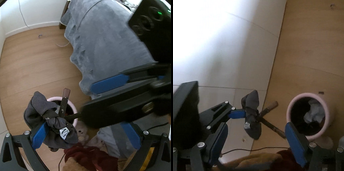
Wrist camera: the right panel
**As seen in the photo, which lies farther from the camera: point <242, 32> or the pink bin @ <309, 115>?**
Point <242, 32> is further away.

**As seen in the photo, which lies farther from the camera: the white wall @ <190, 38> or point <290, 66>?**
Point <290, 66> is further away.

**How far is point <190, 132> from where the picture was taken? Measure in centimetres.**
Close to 9.8 cm.

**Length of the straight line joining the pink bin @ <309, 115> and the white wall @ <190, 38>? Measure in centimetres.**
Roughly 63.6 cm.

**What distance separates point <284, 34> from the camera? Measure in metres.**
0.654 m from the camera.

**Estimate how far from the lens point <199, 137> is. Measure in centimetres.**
Somewhere near 11.7 cm.

